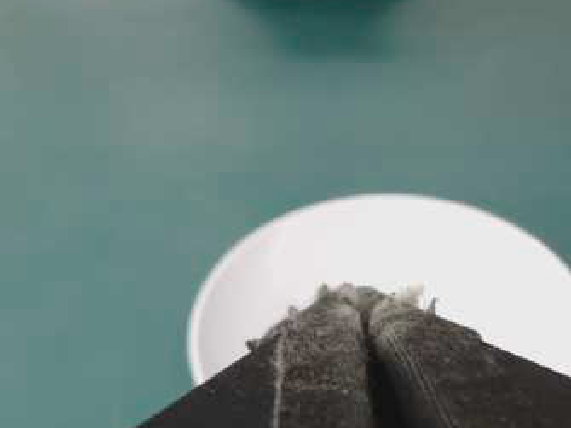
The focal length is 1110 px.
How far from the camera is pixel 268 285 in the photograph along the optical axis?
453 millimetres

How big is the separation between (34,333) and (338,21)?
0.29 metres

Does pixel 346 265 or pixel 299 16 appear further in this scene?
pixel 299 16

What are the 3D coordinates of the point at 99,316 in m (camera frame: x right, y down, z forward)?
(-0.085, 0.047, 0.501)

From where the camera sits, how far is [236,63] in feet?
2.12

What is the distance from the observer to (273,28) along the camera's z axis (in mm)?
673

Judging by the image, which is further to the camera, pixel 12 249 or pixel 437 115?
pixel 437 115

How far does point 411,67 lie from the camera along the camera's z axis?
2.096ft

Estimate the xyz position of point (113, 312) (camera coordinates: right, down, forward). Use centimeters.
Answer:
(-7.9, 4.5, 50.3)

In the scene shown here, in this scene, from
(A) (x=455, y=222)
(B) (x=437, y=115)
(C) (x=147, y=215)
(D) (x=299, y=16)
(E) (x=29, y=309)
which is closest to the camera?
(A) (x=455, y=222)

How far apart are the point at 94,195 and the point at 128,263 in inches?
2.16

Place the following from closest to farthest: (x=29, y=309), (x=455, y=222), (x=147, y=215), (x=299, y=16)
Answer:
(x=455, y=222) < (x=29, y=309) < (x=147, y=215) < (x=299, y=16)

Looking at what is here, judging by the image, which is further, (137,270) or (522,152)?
(522,152)

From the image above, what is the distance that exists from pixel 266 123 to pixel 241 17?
0.11m

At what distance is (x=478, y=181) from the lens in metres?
0.56

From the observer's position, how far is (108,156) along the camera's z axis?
0.59 metres

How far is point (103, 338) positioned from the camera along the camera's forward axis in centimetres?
49.1

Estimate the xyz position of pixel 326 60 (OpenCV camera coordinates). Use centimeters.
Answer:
(2.4, -8.8, 64.6)

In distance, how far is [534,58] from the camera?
0.64 metres

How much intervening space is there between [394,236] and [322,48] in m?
0.21

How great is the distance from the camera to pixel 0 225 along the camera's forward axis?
54.8cm

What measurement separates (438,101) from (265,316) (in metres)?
0.21

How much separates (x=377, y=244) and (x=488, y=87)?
187 mm
